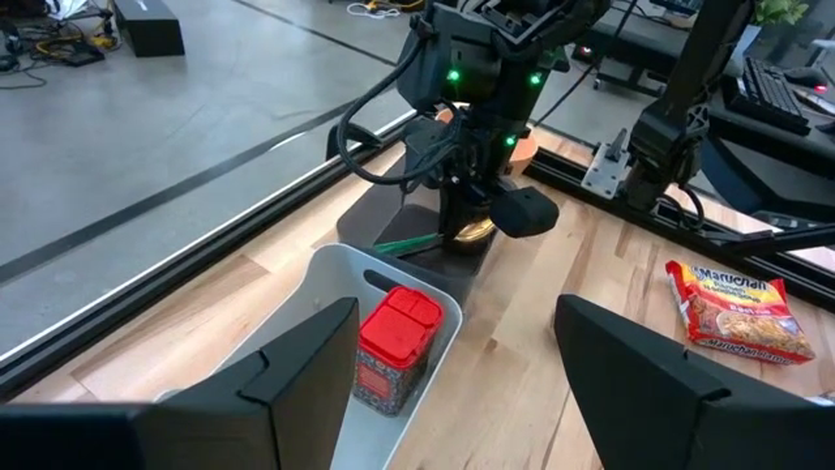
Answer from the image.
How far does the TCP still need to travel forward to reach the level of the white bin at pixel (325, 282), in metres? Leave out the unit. 0.251
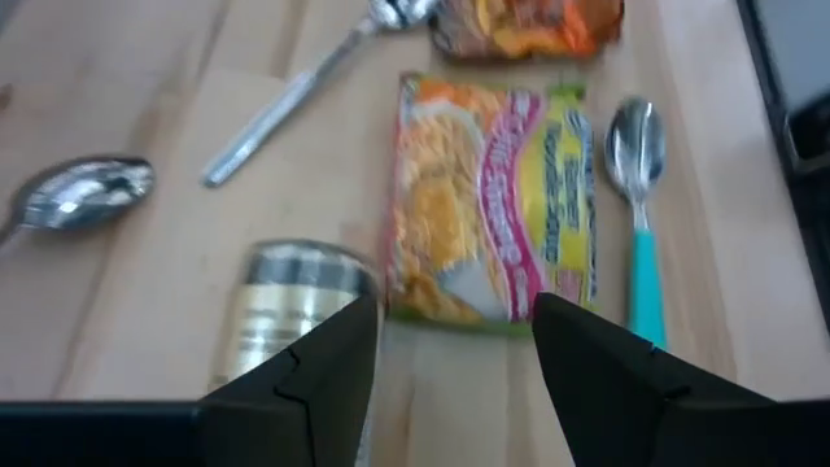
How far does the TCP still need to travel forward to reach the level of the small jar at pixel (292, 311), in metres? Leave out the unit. 0.021
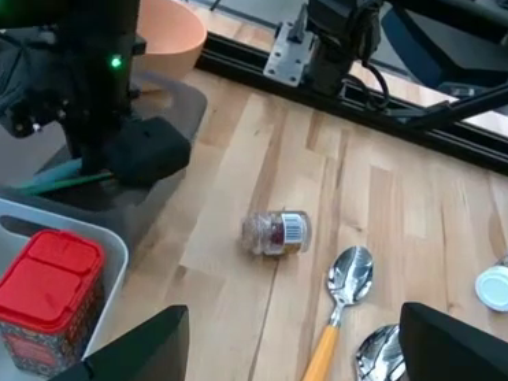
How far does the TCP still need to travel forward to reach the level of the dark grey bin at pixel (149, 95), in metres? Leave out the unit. 0.372
